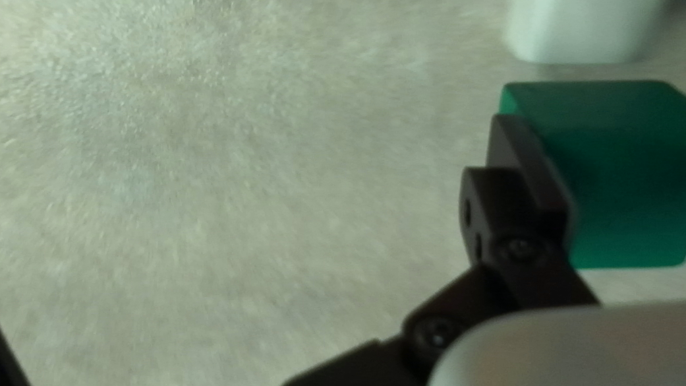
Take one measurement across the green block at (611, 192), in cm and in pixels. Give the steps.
Real size: about 4.4 cm
Endpoints: (610, 81), (612, 267)
Size in the image = sqrt((612 - 610)^2 + (267 - 81)^2) = 186 px
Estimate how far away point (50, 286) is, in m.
0.26
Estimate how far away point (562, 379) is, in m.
0.07
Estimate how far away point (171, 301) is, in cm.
26.5
